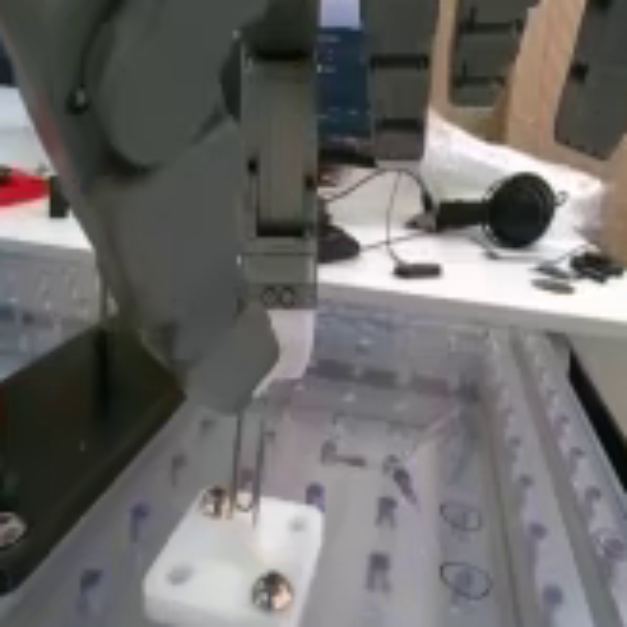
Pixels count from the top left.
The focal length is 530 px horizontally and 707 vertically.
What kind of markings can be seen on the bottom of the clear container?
It has small purplish-blue marks scattered over it, along with a couple of dark outlined ovals.

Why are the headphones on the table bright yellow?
They're black, not yellow.

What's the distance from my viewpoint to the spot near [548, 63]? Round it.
Maybe 2.16 meters.

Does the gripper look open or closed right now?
The two thin prongs are close together with only a narrow gap, so it looks nearly closed.

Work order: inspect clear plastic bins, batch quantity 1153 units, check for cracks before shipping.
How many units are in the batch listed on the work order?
The work order lists a batch of 1153 units.

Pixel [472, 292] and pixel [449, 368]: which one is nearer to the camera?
Pixel [449, 368] is nearer.

